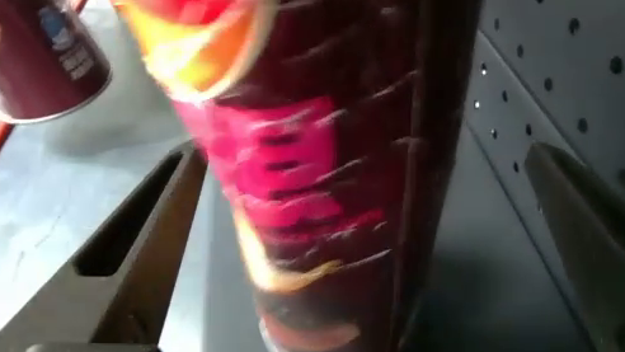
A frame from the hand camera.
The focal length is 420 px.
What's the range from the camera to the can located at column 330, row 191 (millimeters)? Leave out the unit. 72
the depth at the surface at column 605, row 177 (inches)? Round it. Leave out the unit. 5
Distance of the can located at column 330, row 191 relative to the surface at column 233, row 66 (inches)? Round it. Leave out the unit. 1
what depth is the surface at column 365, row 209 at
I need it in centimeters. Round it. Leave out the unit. 8
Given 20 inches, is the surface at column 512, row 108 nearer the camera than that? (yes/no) yes
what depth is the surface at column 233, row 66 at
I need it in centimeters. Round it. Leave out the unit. 6
